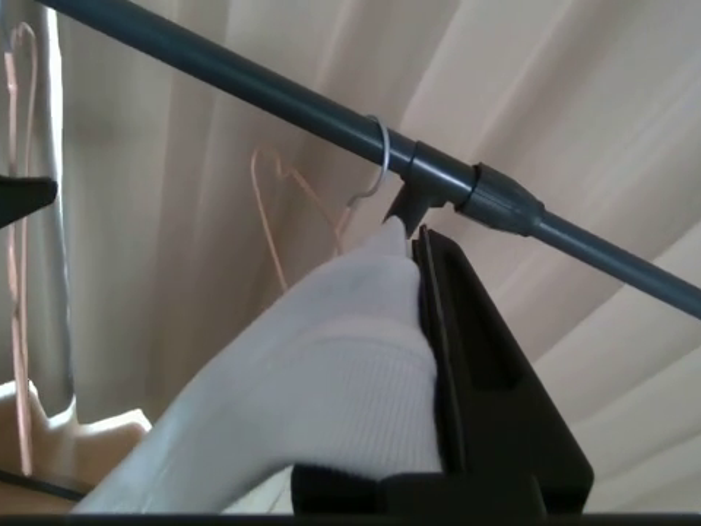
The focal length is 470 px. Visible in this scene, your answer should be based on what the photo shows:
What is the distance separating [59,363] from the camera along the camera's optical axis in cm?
104.8

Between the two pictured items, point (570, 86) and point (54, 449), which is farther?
point (54, 449)

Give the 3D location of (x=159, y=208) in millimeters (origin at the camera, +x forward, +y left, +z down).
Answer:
(704, 278, -82)

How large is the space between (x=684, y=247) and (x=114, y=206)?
0.785 m

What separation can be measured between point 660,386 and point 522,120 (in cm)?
55.9

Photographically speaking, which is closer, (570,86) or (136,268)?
(570,86)

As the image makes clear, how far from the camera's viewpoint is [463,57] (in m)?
0.459

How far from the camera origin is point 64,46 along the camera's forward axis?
0.539 metres

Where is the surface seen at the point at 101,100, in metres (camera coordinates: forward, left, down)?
(0.584, 0.303, -0.200)

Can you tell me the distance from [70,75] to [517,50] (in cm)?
50.9

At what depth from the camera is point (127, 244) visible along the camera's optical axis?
770 millimetres

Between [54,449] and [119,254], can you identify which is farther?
[54,449]

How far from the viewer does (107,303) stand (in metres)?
0.874

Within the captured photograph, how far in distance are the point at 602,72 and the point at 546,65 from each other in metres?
0.053

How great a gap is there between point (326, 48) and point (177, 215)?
1.129 feet

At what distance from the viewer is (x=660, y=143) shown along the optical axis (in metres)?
0.469

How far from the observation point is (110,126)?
0.613 metres

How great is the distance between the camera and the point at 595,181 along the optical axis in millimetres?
518

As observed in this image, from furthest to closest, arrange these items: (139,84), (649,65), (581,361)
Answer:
(581,361), (139,84), (649,65)

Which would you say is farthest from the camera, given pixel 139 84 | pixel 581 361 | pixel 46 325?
pixel 46 325

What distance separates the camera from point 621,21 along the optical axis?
403 millimetres

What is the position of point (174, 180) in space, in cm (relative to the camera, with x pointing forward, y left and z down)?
(65.8, 24.0, -11.5)

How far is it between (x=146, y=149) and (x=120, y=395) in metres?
0.707
